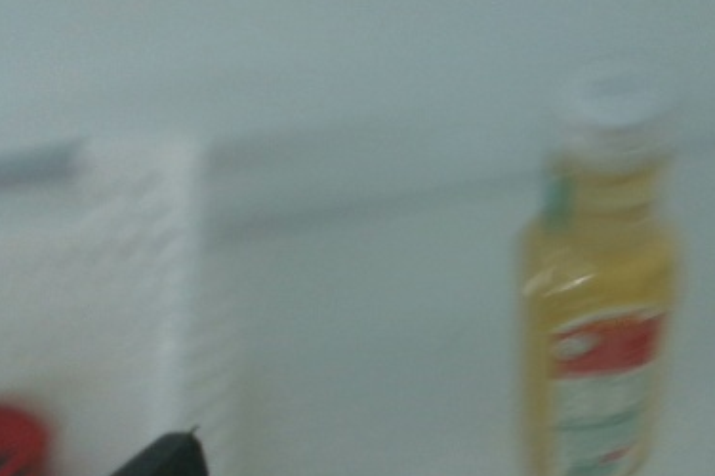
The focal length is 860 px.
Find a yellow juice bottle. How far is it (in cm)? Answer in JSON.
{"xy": [595, 275], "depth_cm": 31.1}
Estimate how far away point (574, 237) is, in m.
0.307
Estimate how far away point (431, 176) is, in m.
0.559
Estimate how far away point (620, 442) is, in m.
0.384
